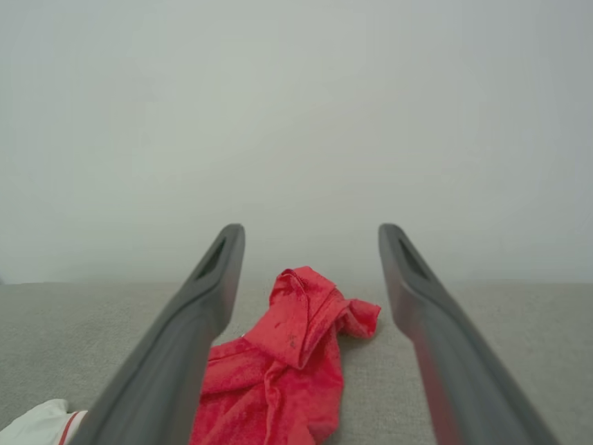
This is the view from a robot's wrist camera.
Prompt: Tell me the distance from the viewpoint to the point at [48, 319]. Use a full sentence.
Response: Seen from the camera, the point at [48, 319] lies at a depth of 17.9 in.

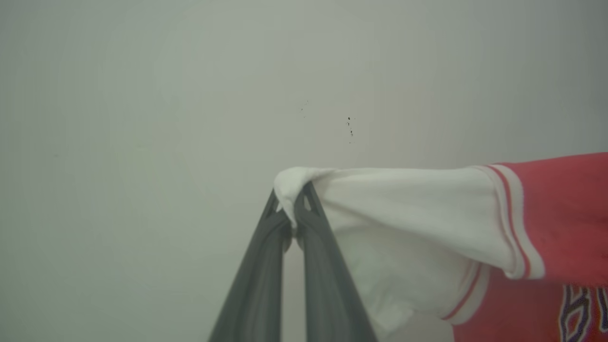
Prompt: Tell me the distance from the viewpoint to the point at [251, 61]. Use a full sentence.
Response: Seen from the camera, the point at [251, 61] lies at a depth of 17.0 in.

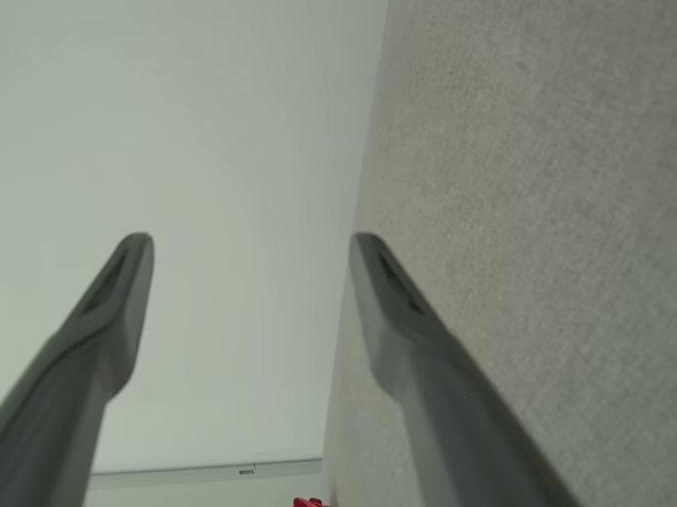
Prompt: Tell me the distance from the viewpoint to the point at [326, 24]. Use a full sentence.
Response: Seen from the camera, the point at [326, 24] lies at a depth of 22.5 in.

